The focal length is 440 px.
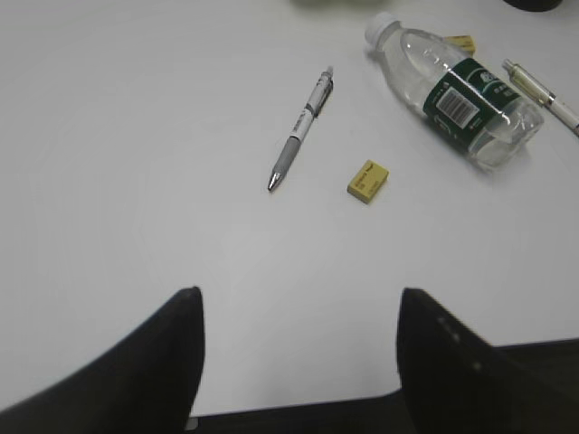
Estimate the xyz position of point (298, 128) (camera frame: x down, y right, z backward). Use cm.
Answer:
(-6.3, 0.8, -39.6)

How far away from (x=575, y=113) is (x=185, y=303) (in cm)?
42.5

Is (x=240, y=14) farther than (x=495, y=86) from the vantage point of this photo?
Yes

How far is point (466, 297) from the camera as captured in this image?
33.6 cm

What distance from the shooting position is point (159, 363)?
8.6cm

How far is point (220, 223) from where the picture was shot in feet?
1.19

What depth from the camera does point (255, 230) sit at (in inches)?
14.17

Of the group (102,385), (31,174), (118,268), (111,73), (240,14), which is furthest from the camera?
(240,14)

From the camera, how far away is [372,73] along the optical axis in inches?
17.31

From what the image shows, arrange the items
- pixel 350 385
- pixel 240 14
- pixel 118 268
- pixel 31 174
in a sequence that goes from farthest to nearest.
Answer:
pixel 240 14 → pixel 31 174 → pixel 118 268 → pixel 350 385

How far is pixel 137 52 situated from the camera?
44.9 cm

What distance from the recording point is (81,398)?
7.0cm

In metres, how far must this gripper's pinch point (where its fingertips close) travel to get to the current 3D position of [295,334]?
0.21

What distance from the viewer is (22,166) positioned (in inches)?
15.17

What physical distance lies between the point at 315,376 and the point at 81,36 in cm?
39.9

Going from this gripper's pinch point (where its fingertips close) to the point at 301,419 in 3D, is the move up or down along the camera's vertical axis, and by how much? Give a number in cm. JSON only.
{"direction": "down", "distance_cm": 11.4}

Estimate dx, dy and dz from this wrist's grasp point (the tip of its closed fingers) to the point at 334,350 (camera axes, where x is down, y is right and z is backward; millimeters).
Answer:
(75, 29, -197)

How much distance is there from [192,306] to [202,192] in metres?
0.28

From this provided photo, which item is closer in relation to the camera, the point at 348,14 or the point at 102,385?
the point at 102,385

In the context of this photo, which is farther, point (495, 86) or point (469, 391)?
point (495, 86)

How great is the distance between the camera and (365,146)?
39.9 centimetres

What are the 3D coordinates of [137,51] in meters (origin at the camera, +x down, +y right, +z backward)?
(-0.148, -0.153, -0.450)

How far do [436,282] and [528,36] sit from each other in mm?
296

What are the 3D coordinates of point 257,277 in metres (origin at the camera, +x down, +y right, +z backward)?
(0.059, -0.025, -0.341)

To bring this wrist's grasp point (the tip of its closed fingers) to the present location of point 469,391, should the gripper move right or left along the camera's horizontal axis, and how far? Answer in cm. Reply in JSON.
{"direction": "right", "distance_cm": 2.8}

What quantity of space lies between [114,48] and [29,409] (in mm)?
449

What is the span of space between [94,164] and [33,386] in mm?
178
